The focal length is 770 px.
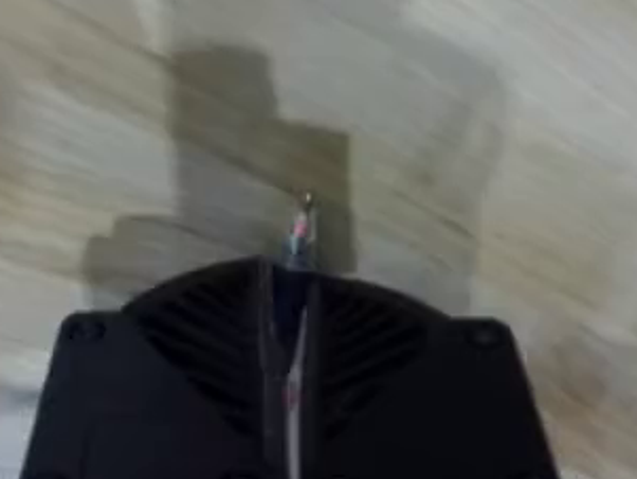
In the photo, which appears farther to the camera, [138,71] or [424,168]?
[424,168]

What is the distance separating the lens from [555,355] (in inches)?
9.57

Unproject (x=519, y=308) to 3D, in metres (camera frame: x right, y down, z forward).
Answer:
(0.059, 0.020, 0.233)

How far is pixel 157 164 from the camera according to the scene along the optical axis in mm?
193

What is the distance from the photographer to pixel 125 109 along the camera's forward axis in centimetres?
18.6

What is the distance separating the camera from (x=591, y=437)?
0.852 feet

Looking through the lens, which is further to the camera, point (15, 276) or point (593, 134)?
point (593, 134)

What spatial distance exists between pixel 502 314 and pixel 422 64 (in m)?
0.081

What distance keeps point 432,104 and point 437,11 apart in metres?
0.024

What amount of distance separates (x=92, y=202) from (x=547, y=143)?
123mm

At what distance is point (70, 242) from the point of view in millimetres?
196

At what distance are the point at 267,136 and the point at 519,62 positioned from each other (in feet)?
0.225

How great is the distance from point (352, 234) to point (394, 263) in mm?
16

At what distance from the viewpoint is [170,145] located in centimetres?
19.2

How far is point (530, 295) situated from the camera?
0.232 meters

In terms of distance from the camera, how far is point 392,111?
201mm

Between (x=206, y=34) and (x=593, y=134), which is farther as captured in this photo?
(x=593, y=134)

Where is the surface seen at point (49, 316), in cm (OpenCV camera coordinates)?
(-7.1, 2.0, 20.2)

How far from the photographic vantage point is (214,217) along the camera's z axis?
20.2 cm

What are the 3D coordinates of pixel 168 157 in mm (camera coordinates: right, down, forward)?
(-38, -21, 193)

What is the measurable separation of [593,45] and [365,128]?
0.064 meters
